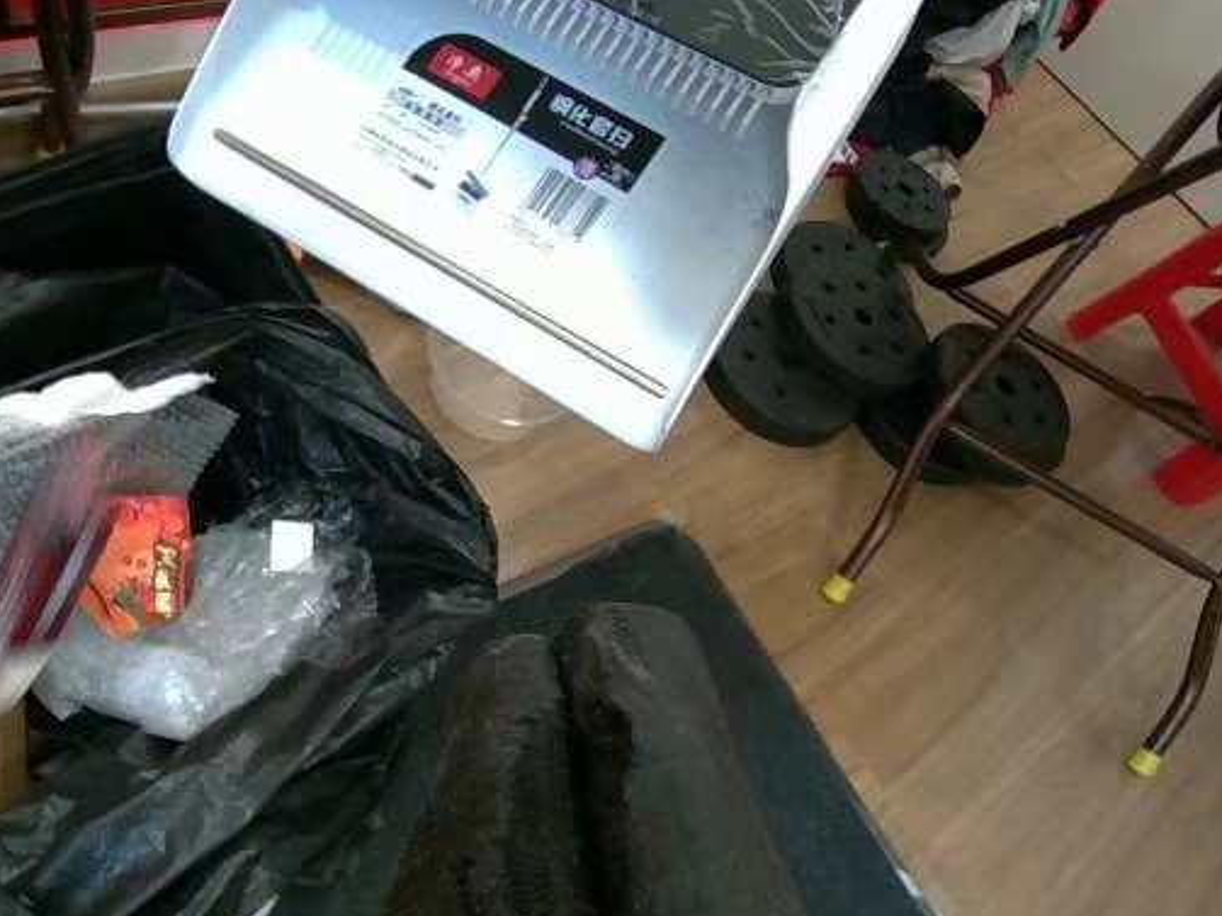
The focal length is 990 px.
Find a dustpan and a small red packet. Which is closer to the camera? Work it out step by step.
Dustpan: pixel (557, 134), depth ≈ 42.8 cm
Small red packet: pixel (142, 574), depth ≈ 62.8 cm
Comparison: 42.8 < 62.8
Closer: dustpan
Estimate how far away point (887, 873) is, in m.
0.894
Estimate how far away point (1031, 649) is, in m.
1.097
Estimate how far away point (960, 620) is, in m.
1.082
